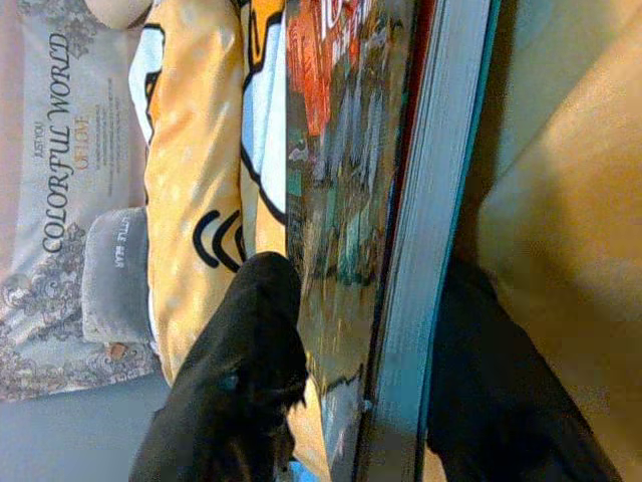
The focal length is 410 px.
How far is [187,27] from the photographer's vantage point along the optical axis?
260 mm

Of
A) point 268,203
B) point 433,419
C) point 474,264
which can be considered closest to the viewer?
point 433,419

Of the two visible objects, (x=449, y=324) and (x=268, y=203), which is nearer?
(x=449, y=324)

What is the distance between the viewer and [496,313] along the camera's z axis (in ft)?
0.220

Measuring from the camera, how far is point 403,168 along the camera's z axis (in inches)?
2.67

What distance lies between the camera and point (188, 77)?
10.43 inches

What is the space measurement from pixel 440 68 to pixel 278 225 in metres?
0.184

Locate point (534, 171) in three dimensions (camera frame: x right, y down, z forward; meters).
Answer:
(0.042, -0.013, 0.080)

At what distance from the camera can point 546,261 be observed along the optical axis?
0.080 m

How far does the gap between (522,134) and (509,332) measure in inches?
1.60

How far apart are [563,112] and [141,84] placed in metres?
0.416

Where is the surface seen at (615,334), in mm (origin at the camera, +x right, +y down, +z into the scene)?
(53, 18, 73)

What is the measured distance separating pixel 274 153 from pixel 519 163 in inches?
6.76

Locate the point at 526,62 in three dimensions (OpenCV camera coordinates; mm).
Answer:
(40, -34, 79)

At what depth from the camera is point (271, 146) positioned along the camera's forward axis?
0.784 ft

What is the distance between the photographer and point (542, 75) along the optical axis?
0.252 ft

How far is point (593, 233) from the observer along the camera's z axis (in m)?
0.074

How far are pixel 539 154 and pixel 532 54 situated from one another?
19 mm

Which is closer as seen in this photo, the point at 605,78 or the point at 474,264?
the point at 605,78

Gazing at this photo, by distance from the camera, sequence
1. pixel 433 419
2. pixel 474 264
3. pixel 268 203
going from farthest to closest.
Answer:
pixel 268 203 > pixel 474 264 > pixel 433 419

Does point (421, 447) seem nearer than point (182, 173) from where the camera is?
Yes

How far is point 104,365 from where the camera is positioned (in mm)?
1146

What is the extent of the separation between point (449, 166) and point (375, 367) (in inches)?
1.41
